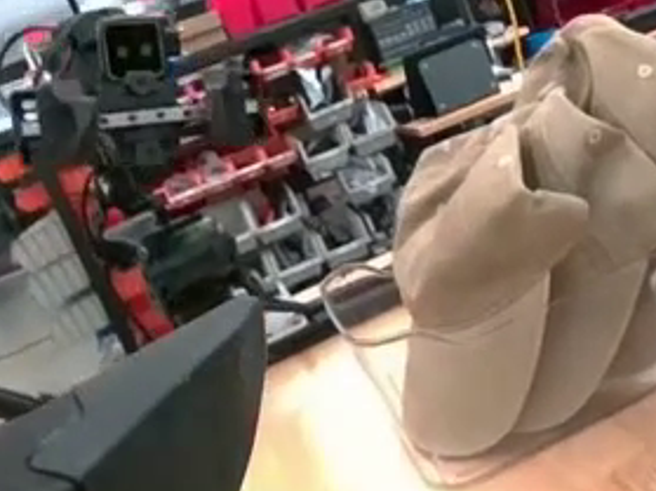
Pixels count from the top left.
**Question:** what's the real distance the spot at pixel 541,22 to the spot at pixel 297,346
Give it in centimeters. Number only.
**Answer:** 460.3

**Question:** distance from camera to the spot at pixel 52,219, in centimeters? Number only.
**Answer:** 279.7

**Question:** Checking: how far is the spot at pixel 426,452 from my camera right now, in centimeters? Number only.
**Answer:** 48.8

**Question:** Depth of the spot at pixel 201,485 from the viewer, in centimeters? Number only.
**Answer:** 8.6

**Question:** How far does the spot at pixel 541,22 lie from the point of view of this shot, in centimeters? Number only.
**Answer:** 482.2

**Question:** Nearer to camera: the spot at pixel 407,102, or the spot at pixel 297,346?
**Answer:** spot at pixel 297,346

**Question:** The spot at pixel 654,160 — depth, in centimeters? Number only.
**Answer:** 41.4

